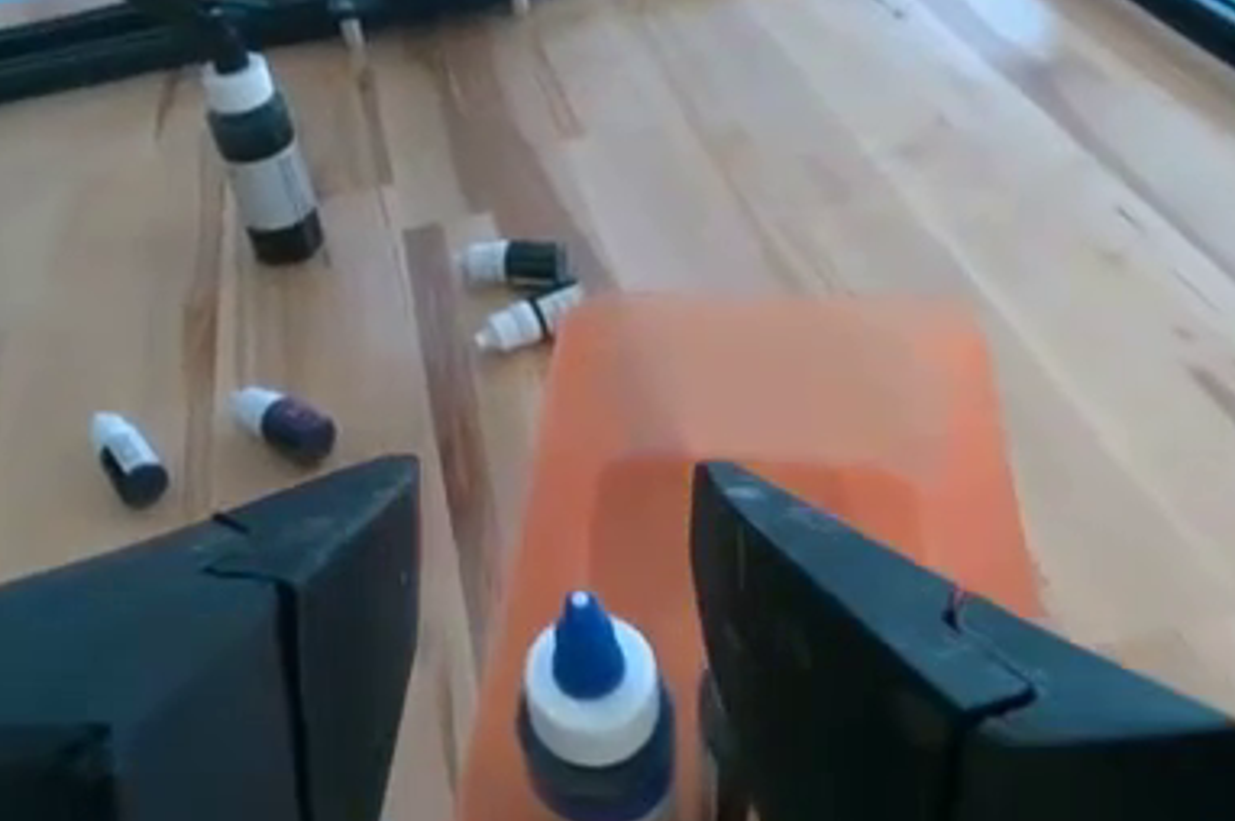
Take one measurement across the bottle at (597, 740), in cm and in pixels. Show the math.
True size ≈ 3.1 cm
Edge pixels: (522, 742), (674, 738)
Apparent size = √((674 − 522)² + (742 − 738)²) = 152 px
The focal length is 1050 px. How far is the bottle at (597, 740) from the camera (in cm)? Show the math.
Distance = focal length × true size ÷ apparent size = 1050 × 3.1 ÷ 152 = 21.4 cm
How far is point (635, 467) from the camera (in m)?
0.37
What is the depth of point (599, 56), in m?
0.58
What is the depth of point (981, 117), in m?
0.49
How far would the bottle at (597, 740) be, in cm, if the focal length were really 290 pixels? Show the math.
Distance = focal length × true size ÷ apparent size = 290 × 3.1 ÷ 152 = 5.9 cm
